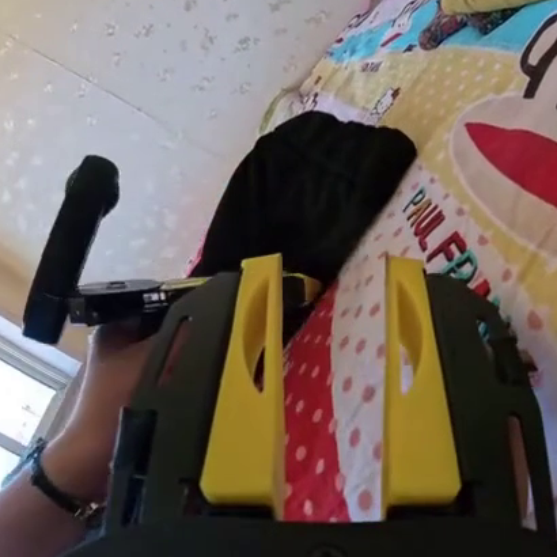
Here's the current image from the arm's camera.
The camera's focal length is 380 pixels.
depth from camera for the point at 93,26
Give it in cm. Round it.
140

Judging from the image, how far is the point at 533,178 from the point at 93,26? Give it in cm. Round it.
191

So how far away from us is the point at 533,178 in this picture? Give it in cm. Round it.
16

